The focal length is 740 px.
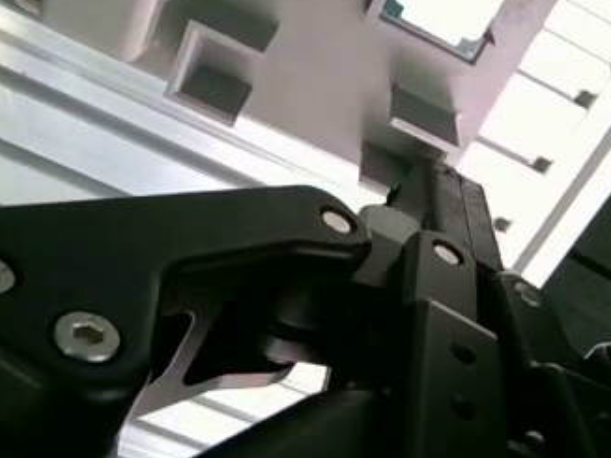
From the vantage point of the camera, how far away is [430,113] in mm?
346

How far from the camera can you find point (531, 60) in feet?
1.131

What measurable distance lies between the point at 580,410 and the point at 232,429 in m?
0.422

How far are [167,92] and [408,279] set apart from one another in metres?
0.239

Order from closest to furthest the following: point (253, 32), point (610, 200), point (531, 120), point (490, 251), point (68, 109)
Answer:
point (490, 251)
point (253, 32)
point (531, 120)
point (68, 109)
point (610, 200)

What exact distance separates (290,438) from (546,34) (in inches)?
11.96

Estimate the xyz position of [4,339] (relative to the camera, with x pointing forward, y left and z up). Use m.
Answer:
(0.074, 0.029, -0.011)

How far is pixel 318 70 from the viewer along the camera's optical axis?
1.168 ft

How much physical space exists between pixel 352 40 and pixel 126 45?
153mm

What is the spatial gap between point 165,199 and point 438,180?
0.072 metres

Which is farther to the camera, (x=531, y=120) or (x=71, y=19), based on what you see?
(x=531, y=120)

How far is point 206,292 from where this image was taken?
10.1cm

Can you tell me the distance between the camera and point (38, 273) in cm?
8.3

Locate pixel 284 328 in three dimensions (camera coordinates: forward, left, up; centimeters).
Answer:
(11.4, 0.3, -1.5)

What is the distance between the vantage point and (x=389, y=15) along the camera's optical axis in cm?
32.6

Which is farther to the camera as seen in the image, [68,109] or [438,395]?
[68,109]

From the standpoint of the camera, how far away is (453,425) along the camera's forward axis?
8.1cm

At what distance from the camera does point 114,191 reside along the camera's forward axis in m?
0.411

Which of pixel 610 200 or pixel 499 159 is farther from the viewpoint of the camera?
pixel 610 200

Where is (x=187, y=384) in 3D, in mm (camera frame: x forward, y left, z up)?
(109, 17, -22)

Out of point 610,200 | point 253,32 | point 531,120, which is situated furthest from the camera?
point 610,200

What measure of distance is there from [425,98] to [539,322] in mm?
249

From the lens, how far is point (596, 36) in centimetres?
33.5
